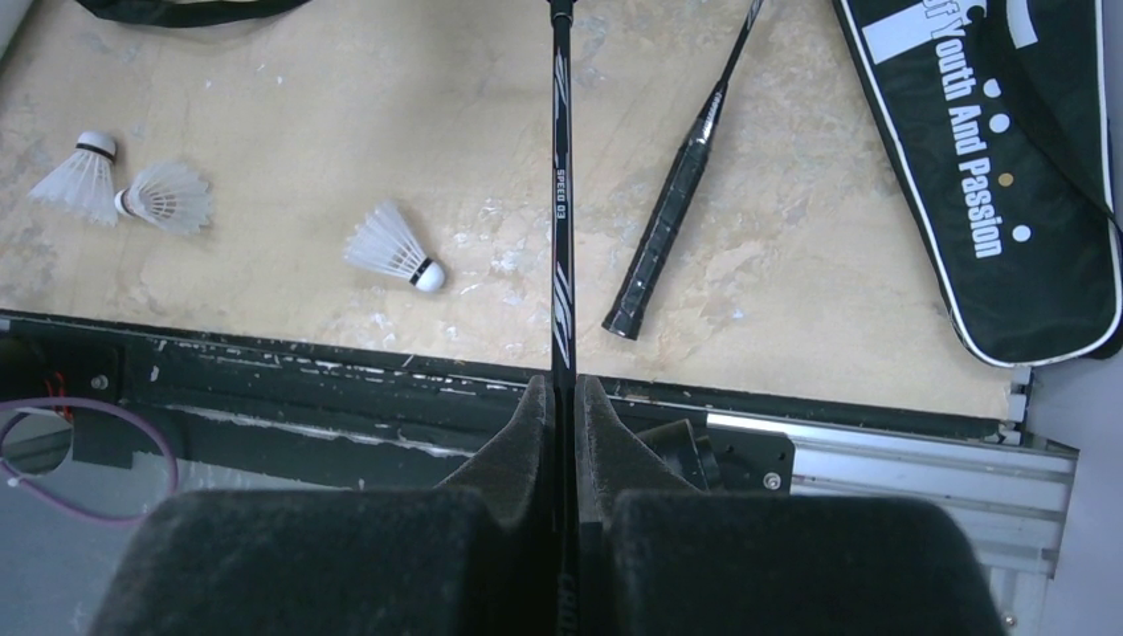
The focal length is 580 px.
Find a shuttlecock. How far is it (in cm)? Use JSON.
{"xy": [76, 188], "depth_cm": 49.9}
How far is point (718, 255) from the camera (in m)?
0.46
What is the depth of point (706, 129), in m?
0.42
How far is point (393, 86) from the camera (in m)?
0.49
